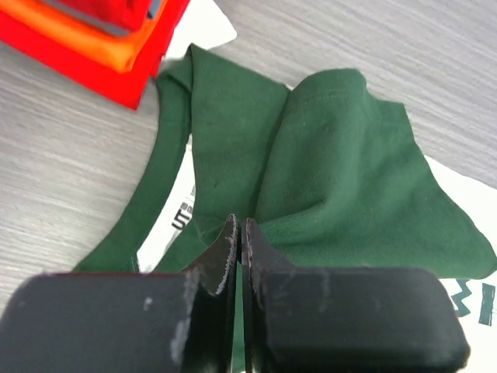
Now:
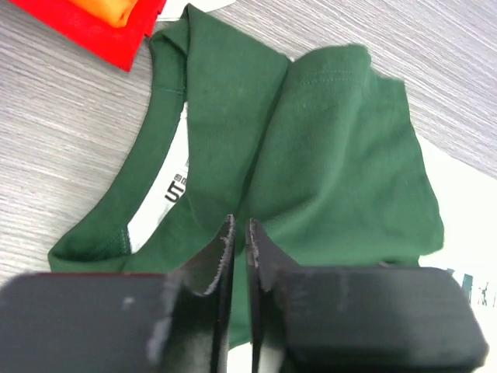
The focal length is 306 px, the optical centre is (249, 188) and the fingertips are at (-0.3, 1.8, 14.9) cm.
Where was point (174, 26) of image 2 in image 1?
[178, 65]
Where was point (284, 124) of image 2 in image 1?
[286, 143]
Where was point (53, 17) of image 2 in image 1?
[66, 68]
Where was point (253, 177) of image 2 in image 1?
[259, 196]
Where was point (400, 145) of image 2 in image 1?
[410, 164]
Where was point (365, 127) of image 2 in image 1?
[372, 147]
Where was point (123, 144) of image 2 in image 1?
[132, 177]
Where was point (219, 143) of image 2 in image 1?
[224, 169]
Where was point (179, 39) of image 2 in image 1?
[183, 76]
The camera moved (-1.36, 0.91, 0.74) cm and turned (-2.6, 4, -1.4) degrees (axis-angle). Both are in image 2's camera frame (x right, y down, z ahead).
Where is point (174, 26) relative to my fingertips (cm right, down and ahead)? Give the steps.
Same point in image 1: (178, 65)
Lens distortion: small
Without the rotation = (178, 65) rotated by (2.6, -4, 1.4) degrees = (157, 44)
Shift in y = 44 - 26 = 18 px
Pixels from centre = 44 - 188 = -144 px
Depth = (focal length * move down - pixels from centre * move ahead) / shift = (306 * 0.91 - (-144) * 0.74) / 18 = (278.46 - (-106.56)) / 18 = 385.02 / 18 = 21.4 cm
Right of the camera ~ -5.3 cm
Down from the camera ~ -11.5 cm
Offset = (right, down, depth) - fingertips = (-5.3, -11.5, 21.4) - (-0.3, 1.8, 14.9) = (-5.0, -13.3, 6.5) cm
Would closing now pinch that exact spot? no
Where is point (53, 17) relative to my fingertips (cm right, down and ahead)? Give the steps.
Same point in image 1: (66, 68)
Lens distortion: small
Without the rotation = (66, 68) rotated by (2.6, -4, 1.4) degrees = (35, 41)
Shift in y = 41 - 17 = 24 px
Pixels from centre = 41 - 188 = -147 px
Depth = (focal length * move down - pixels from centre * move ahead) / shift = (306 * 0.91 - (-147) * 0.74) / 24 = (278.46 - (-108.78)) / 24 = 387.24 / 24 = 16.1 cm
Right of the camera ~ -10.5 cm
Down from the camera ~ -9.1 cm
Offset = (right, down, depth) - fingertips = (-10.5, -9.1, 16.1) - (-0.3, 1.8, 14.9) = (-10.2, -10.9, 1.2) cm
Would closing now pinch that exact spot? no
